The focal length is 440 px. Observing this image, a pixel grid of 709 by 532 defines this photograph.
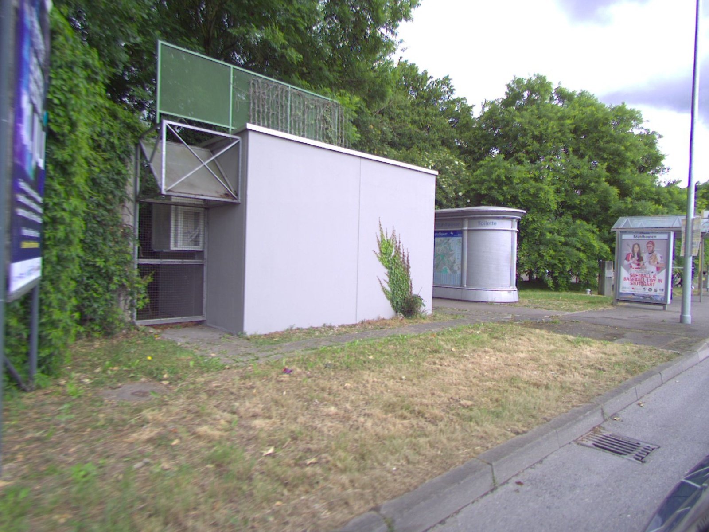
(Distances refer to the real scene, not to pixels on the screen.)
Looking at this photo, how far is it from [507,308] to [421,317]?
10.6 feet

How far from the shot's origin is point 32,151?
327cm

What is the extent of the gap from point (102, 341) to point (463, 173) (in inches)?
683

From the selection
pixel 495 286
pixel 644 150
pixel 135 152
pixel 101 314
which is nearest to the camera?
pixel 101 314

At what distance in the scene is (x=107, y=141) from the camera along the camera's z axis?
678 centimetres

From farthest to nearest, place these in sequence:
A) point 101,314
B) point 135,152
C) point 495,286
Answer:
point 495,286
point 135,152
point 101,314

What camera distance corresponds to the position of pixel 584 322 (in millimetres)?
9595

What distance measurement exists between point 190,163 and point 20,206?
487 cm

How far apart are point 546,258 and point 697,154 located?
9.16 m

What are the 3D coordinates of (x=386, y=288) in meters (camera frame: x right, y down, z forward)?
(0.69, 0.47, 9.74)

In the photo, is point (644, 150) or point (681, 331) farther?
point (644, 150)

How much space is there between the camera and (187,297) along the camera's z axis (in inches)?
358

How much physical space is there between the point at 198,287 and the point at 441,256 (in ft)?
28.6

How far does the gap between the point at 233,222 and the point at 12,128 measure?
16.1 feet

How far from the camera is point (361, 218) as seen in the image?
9.14 m

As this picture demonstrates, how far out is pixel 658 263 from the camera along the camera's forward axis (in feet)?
42.7

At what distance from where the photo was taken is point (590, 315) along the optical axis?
10.7 meters

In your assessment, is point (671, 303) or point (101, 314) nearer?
point (101, 314)

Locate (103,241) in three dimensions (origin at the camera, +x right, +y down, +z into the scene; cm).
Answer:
(-371, -34, 640)

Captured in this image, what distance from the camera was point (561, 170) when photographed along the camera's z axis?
20.5 meters

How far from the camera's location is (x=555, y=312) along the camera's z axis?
11147 mm

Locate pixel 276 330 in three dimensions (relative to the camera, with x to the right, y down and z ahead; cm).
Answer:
(-137, 108, 768)

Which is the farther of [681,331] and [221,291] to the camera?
[681,331]
